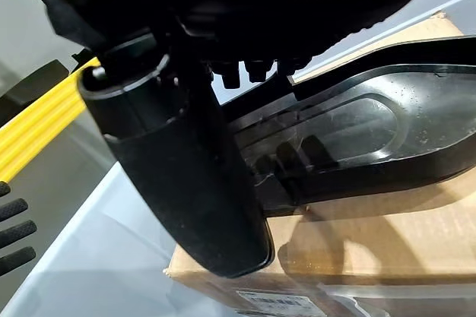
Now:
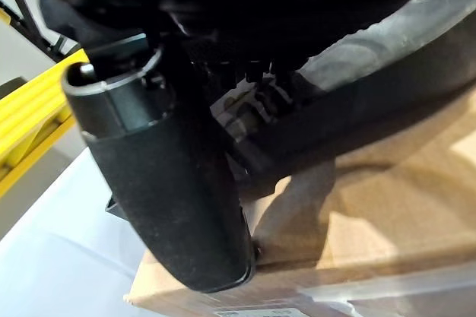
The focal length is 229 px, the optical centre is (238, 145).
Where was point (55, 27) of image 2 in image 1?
on the gripper
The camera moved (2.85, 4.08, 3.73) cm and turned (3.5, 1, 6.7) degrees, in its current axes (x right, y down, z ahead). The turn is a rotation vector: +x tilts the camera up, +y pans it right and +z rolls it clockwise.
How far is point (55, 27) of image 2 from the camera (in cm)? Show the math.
Same point in image 1: it moves with the camera, so can't triangulate
Depth ≈ 5.0 cm
